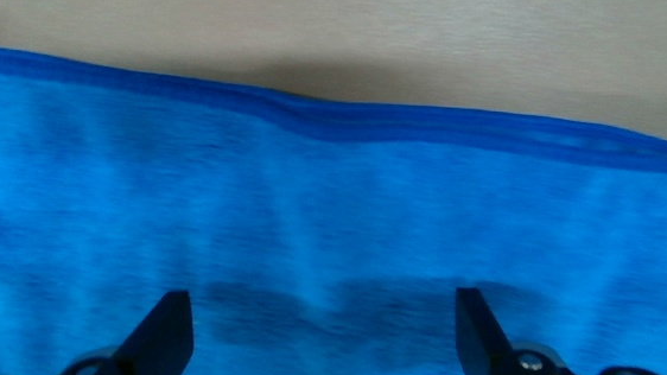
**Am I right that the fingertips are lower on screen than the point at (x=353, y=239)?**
Yes.

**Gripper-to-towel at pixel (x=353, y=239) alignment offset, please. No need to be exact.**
Right 0.01 metres and up 0.03 metres.

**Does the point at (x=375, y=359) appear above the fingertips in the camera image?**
No.

